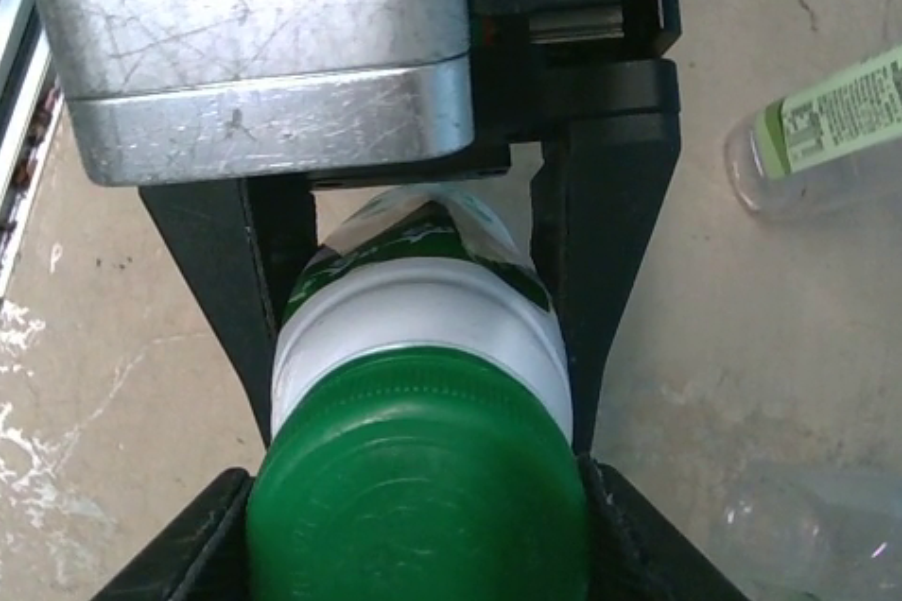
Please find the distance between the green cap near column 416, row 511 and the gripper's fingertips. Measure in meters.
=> 0.017
